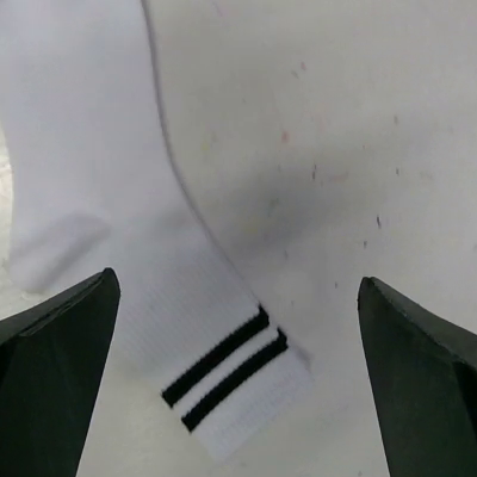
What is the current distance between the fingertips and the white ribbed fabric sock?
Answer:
17.8 cm.
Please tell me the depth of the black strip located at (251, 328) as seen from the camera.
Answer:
27.1 cm.
